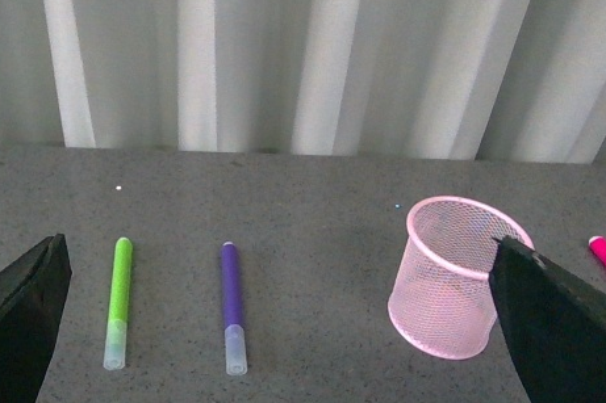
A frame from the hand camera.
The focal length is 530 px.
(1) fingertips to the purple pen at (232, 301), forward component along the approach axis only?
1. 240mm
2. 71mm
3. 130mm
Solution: 1.
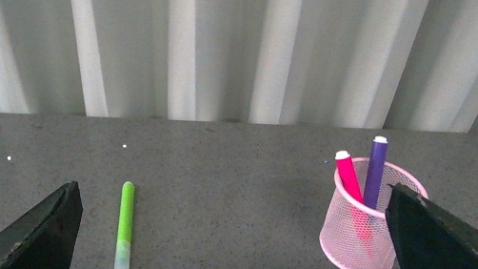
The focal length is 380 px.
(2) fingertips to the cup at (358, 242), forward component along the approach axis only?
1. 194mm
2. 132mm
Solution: 1.
